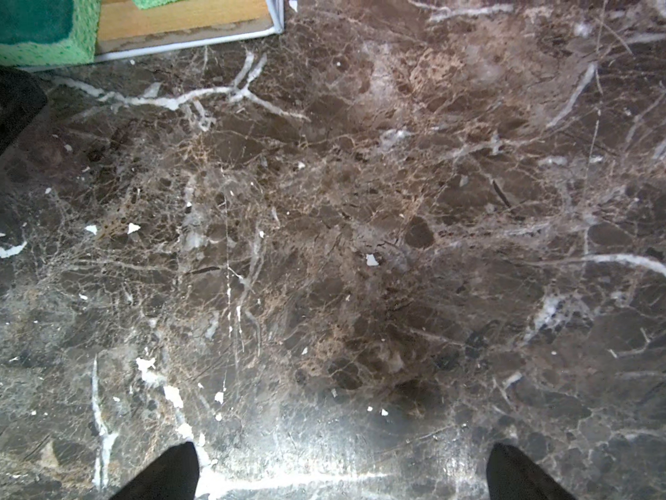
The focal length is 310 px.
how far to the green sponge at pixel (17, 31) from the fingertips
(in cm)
27.0
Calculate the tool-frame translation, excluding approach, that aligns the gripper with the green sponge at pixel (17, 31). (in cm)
left: 18.3 / up: 12.9
